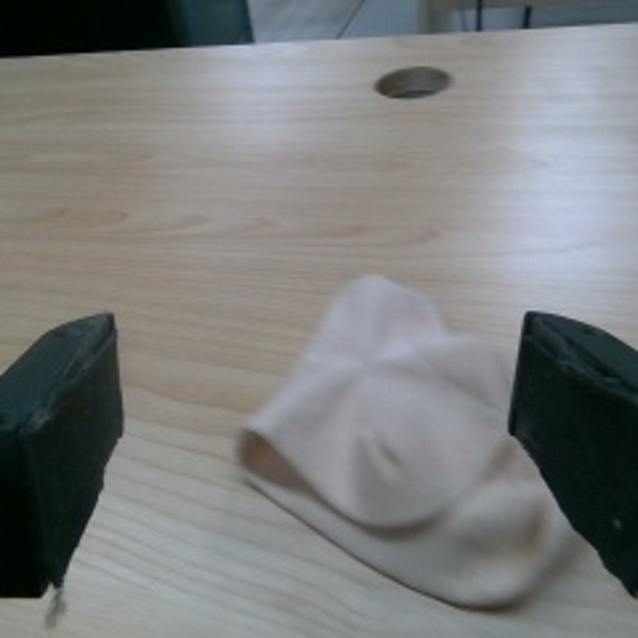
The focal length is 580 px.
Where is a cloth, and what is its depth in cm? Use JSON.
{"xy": [381, 453], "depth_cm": 17.2}
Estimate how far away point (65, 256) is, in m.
0.304
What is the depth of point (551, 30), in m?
0.405
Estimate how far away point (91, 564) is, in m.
0.178
